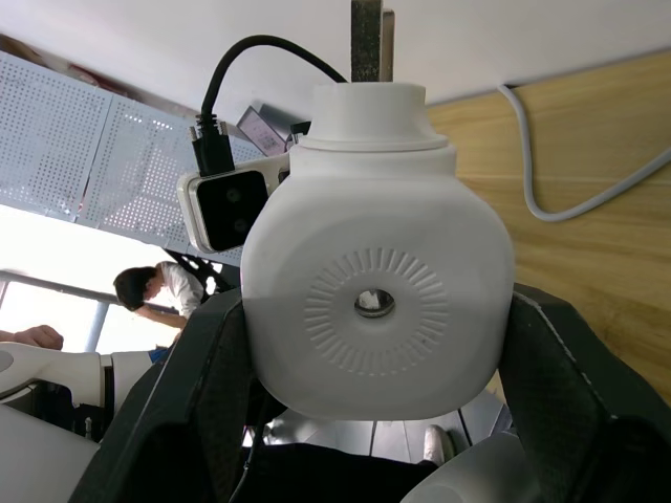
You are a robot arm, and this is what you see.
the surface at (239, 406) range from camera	0.08m.
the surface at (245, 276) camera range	0.08m.
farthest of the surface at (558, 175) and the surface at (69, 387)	The surface at (558, 175).
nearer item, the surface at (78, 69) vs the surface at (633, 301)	The surface at (633, 301).
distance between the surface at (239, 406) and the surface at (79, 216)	1.44m.
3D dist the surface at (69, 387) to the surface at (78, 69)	1.30m.
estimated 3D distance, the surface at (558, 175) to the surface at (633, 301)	0.13m.
